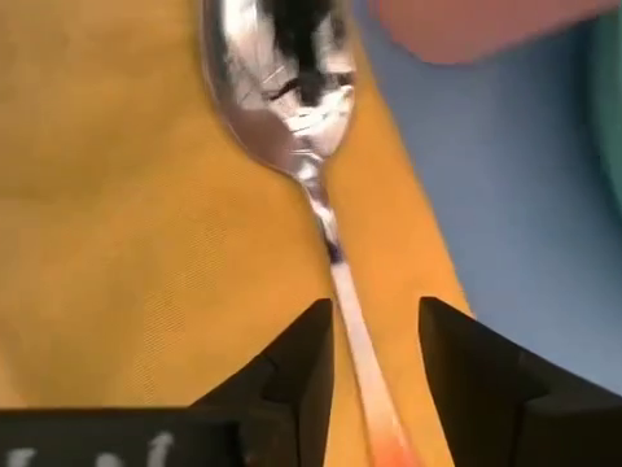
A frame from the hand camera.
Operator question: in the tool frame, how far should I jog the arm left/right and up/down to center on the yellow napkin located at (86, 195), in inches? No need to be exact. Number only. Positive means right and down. [-3, -1]
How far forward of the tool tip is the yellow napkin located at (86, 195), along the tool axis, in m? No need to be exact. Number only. 0.01
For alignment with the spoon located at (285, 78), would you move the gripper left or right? left
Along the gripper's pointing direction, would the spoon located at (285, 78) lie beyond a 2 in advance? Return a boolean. false
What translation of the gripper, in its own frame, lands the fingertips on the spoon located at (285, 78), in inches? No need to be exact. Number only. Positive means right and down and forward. [-1, -2, 1]
